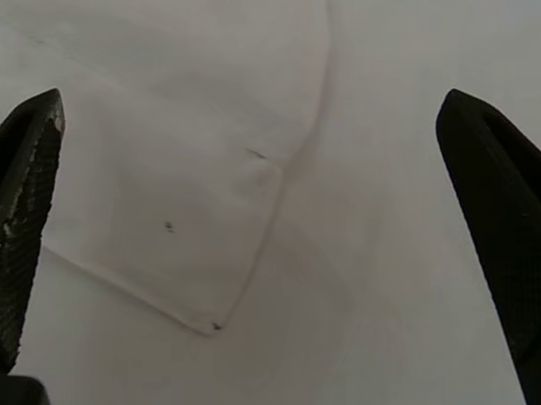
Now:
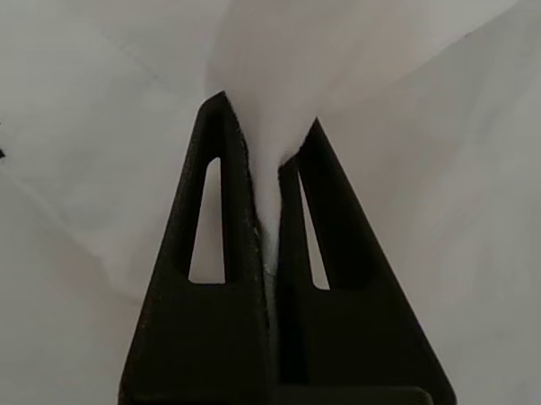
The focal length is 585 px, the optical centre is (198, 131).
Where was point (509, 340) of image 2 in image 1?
[305, 132]
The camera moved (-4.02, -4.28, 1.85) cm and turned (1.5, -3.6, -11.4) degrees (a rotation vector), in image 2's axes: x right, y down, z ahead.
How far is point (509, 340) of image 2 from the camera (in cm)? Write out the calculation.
Same point in image 1: (305, 132)
Lens distortion: small
With the camera's turn undone = (305, 132) rotated by (-1.5, 3.6, 11.4) degrees = (339, 172)
Disparity in x = 339 - 509 = -170 px
Pixels from centre = 339 - 198 = 141 px
Depth = (focal length * move right - pixels from centre * move ahead) / disparity = (585 * (-4.02) - 141 * 1.85) / (-170) = (-2351.7 - 260.85) / (-170) = -2612.55 / (-170) = 15.4 cm
